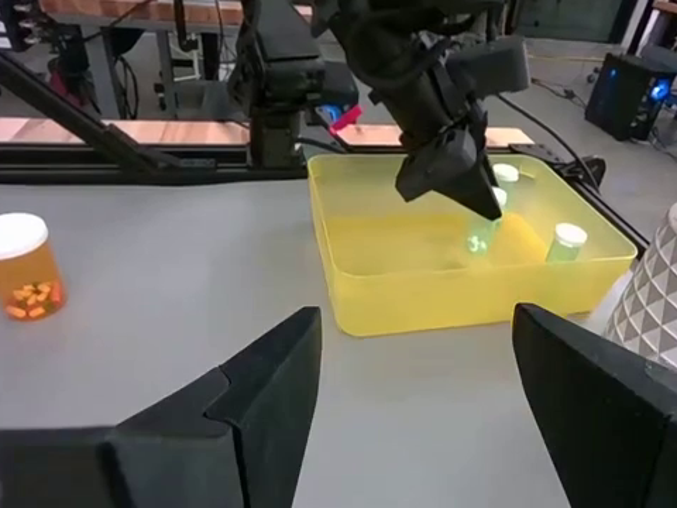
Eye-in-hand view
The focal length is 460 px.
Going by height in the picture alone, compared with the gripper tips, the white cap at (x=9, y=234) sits higher.
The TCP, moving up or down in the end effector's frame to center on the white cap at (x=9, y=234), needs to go 4 centimetres down.
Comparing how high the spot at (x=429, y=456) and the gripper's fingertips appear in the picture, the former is lower.
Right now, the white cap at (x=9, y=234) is 33 centimetres from the gripper tips.
